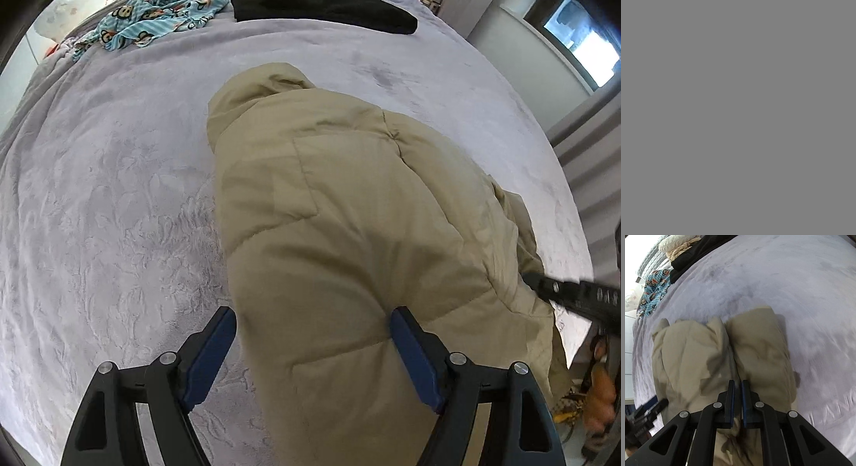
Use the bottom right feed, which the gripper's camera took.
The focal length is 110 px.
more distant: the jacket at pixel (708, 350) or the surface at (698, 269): The surface at (698, 269).
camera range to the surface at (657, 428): 32.2 cm.
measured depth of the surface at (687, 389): 12.3 cm.
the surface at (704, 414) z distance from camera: 5.8 cm.
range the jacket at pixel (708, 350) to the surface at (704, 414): 7.6 cm.
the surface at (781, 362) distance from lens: 11.4 cm.
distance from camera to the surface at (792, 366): 15.2 cm.
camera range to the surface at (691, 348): 13.4 cm.
